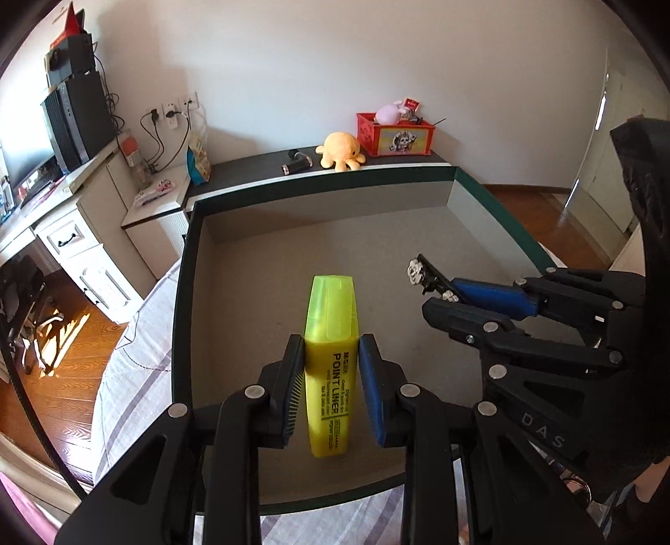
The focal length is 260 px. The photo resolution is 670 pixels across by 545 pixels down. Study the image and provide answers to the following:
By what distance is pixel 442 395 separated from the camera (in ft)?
0.494

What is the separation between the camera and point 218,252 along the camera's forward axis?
232 millimetres

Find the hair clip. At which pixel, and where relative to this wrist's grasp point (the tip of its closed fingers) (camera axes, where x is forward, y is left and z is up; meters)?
(421,275), offset (0.022, -0.057, 0.035)

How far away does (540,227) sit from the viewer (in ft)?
4.791

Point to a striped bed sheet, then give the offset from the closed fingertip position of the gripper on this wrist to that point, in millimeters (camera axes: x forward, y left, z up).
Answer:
(134, 361), offset (35, 166, -38)

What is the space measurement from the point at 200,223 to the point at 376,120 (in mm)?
1115

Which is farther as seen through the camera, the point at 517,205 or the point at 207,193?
the point at 517,205

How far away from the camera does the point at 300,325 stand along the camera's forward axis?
7.43 inches

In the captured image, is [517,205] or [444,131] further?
[517,205]

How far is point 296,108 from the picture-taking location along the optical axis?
100.9cm

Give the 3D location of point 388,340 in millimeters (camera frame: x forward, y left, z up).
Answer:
(180, -43, -47)

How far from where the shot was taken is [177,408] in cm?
6.4

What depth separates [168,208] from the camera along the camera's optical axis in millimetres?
810

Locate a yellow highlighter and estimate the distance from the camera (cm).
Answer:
(331, 369), 10.7 cm

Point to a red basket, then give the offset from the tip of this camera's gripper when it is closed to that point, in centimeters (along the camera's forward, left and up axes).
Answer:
(396, 134), offset (88.2, -30.4, 67.0)

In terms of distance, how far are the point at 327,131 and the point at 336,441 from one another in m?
1.295

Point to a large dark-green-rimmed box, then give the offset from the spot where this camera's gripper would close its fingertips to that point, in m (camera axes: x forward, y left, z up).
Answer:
(184,294), offset (0.021, 0.095, 0.023)

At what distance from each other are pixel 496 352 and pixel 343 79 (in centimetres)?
127.4

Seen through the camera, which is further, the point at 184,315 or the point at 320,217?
the point at 320,217

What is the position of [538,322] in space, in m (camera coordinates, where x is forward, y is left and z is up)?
(0.175, -0.192, -0.042)

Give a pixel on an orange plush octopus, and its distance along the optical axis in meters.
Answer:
(340,151), 0.942 meters

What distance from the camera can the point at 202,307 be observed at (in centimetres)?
17.1

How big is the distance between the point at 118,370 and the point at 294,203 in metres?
0.229
